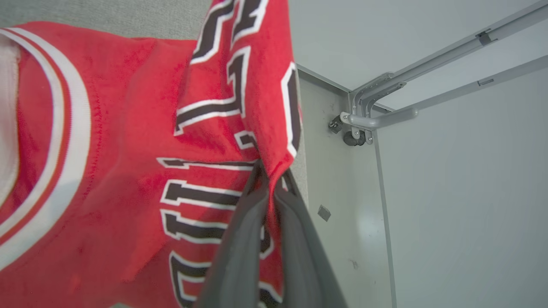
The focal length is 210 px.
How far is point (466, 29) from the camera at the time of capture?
53.7cm

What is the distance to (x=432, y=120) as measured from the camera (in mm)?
682

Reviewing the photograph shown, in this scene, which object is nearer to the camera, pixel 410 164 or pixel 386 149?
pixel 410 164

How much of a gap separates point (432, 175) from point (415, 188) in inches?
2.69

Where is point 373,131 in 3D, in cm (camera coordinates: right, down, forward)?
(40.9, -8.1, 84.7)

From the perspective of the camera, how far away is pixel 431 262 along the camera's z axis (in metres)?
0.634

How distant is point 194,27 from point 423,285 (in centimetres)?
89.7

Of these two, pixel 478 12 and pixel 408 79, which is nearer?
pixel 478 12

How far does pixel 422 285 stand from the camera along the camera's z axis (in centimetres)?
64.2

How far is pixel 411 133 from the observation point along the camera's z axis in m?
0.734

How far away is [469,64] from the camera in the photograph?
23.76 inches

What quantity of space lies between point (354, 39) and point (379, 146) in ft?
1.372

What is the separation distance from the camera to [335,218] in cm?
73.1

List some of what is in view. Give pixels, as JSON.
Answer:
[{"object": "cloth", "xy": [128, 150]}]

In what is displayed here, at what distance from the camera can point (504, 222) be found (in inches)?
20.03

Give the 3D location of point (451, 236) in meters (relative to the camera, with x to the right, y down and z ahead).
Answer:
(0.531, 0.255, 0.601)

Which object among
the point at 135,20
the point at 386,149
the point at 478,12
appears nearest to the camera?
the point at 135,20

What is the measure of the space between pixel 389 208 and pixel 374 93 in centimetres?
43.4
